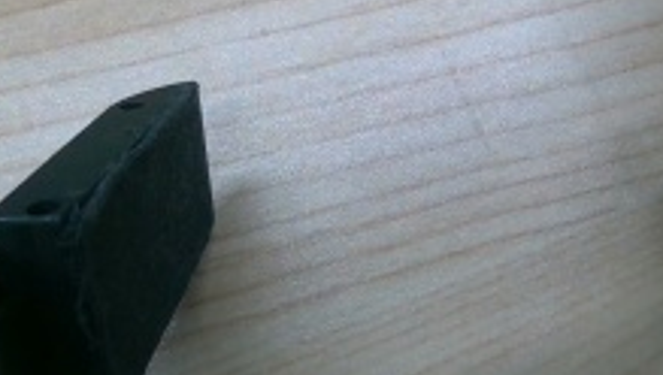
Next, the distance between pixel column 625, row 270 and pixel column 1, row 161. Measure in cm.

10.0 cm

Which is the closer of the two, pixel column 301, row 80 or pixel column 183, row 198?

Pixel column 183, row 198

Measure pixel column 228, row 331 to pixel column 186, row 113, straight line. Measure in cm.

3.3 cm

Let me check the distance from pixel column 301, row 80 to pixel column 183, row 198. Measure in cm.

3.5 cm

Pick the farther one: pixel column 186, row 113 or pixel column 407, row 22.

Pixel column 407, row 22

